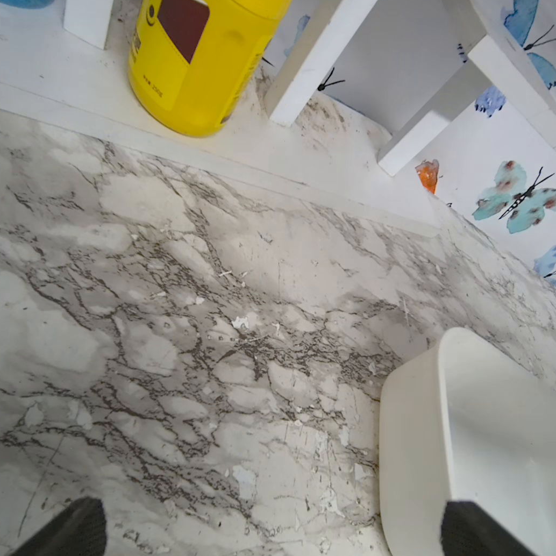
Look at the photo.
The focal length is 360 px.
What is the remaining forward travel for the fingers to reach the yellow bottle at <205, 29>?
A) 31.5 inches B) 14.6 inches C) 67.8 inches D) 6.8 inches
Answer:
D) 6.8 inches
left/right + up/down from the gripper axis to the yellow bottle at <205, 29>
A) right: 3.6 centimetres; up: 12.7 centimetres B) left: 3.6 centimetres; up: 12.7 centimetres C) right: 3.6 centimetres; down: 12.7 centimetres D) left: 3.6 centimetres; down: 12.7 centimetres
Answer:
B) left: 3.6 centimetres; up: 12.7 centimetres
